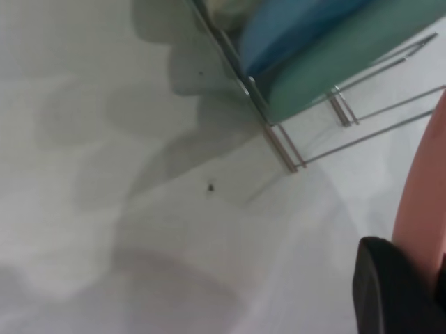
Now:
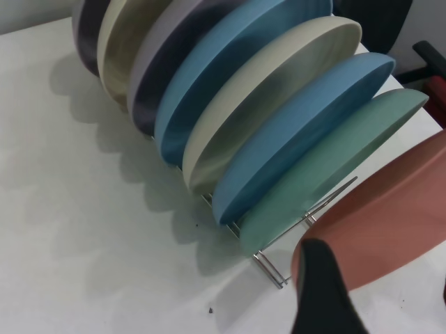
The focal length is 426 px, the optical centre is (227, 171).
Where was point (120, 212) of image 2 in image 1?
[96, 30]
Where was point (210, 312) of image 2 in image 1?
[210, 189]
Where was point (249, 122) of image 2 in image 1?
out of view
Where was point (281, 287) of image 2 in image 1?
[295, 170]
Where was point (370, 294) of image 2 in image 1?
[384, 195]
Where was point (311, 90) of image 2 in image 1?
out of view
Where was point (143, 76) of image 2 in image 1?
out of view
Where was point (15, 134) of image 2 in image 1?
out of view
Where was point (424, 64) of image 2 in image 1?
out of view
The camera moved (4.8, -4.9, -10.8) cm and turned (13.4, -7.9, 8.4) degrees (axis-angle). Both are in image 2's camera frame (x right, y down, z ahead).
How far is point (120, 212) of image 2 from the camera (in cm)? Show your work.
In image 1: (96, 30)
Lens distortion: small
Without the rotation = (96, 30) rotated by (-13.4, 7.9, -8.4) degrees = (152, 152)
Disparity in y = 152 - 212 = -60 px
Pixels from centre = 152 - 171 = -19 px
Depth = (focal length * move down - pixels from centre * move ahead) / disparity = (426 * (-4.9) - (-19) * (-10.8)) / (-60) = (-2087.4 - 205.2) / (-60) = -2292.6 / (-60) = 38.2 cm
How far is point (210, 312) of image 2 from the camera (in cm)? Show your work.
In image 1: (210, 189)
Lens distortion: small
Without the rotation = (210, 189) rotated by (-13.4, 7.9, -8.4) degrees = (280, 290)
Disparity in x = 280 - 210 = 70 px
Pixels from centre = 280 - 227 = 53 px
Depth = (focal length * move right - pixels from centre * move ahead) / disparity = (426 * 4.8 - 53 * (-10.8)) / 70 = (2044.8 - (-572.4)) / 70 = 2617.2 / 70 = 37.4 cm
